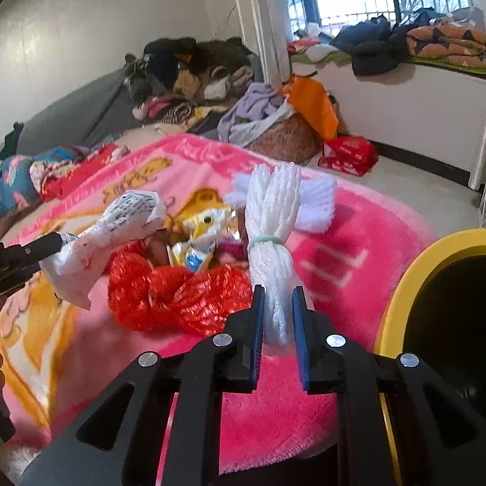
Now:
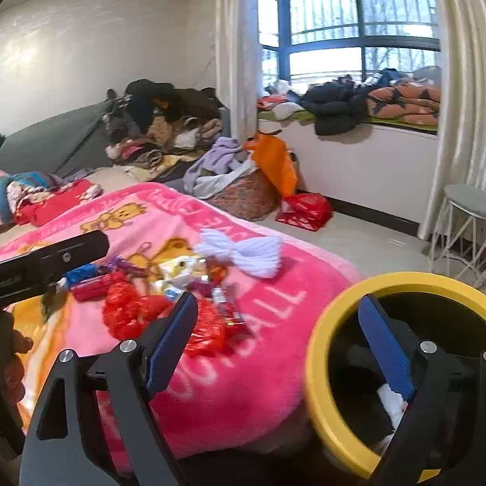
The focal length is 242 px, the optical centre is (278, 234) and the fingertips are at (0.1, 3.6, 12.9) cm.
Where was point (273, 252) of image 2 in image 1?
[325, 199]
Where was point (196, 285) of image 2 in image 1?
[226, 246]
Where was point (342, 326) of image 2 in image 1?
[421, 297]
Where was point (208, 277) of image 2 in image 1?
[241, 234]
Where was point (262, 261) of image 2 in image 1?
[311, 211]
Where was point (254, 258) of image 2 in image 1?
[301, 207]
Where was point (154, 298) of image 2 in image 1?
[169, 270]
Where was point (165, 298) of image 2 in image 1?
[184, 268]
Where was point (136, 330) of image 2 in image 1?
[147, 315]
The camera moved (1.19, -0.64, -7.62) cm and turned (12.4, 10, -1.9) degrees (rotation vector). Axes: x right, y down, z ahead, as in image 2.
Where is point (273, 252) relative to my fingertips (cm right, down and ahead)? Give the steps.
Match in image 1: (325, 199)
Lens distortion: small
Corrected for the turn = (325, 199) rotated by (-12.4, -10, 1.9) degrees = (282, 253)
Disparity in x = 282 - 273 = 9 px, too small to triangulate
Estimated depth ≈ 32.7 cm
Right of the camera = (x - centre x) * depth / focal length = (273 - 278) * 32.7 / 242 = -0.7 cm
Down from the camera = (y - centre y) * depth / focal length = (252 - 234) * 32.7 / 242 = 2.4 cm
Offset = (right, down, depth) - fingertips = (-0.7, 2.4, 32.7) - (0.1, 3.6, 12.9) = (-0.8, -1.2, 19.8) cm
Between the fingers? no
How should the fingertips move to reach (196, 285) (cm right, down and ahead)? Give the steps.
Match in image 1: (226, 246)
Lens distortion: too large to triangulate
Estimated depth ≈ 29.7 cm
Right of the camera ≈ -10.7 cm
Down from the camera ≈ 6.7 cm
Offset = (right, down, depth) - fingertips = (-10.7, 6.7, 29.7) - (0.1, 3.6, 12.9) = (-10.8, 3.1, 16.8) cm
Between the fingers? no
